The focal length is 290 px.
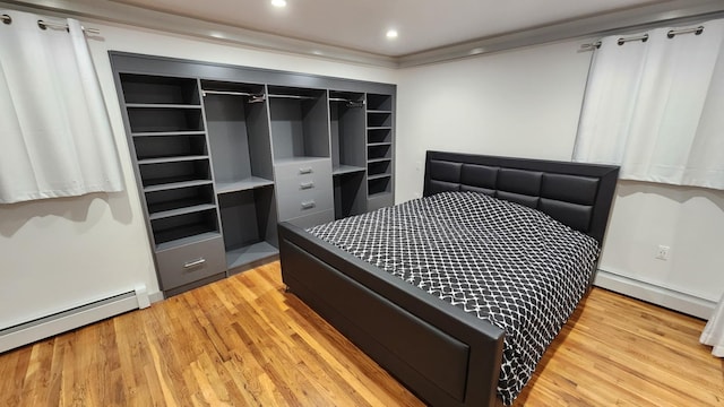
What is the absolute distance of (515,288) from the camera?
1.63m

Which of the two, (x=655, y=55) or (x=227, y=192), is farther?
(x=227, y=192)

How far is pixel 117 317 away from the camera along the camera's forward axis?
2.38 meters

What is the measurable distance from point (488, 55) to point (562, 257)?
86.1 inches

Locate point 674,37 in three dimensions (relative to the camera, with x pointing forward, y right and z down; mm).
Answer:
(2088, 2218, -1175)

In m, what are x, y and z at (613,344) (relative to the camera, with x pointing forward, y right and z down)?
(2.01, 1.72, 0.96)

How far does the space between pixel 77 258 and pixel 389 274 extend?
2.37m

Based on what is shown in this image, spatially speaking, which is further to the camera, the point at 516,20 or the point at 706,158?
the point at 516,20

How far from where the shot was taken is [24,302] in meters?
2.09

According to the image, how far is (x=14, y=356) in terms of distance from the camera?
199cm

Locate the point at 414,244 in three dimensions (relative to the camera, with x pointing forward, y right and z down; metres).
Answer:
(2.25, 0.40, 0.32)

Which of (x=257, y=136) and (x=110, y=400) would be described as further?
(x=257, y=136)

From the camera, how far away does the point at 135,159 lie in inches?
90.0

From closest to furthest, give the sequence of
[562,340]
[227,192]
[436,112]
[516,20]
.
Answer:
[562,340] → [516,20] → [227,192] → [436,112]

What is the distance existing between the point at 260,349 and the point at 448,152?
289 cm

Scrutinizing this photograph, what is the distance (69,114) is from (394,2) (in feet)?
7.74

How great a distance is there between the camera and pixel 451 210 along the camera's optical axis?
2992 millimetres

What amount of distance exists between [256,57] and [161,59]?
32.3 inches

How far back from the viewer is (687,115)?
83.4 inches

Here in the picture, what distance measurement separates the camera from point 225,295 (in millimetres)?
2654

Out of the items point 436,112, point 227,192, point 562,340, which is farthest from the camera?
point 436,112

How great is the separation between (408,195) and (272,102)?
2.22 meters

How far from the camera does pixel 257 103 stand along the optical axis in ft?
9.87
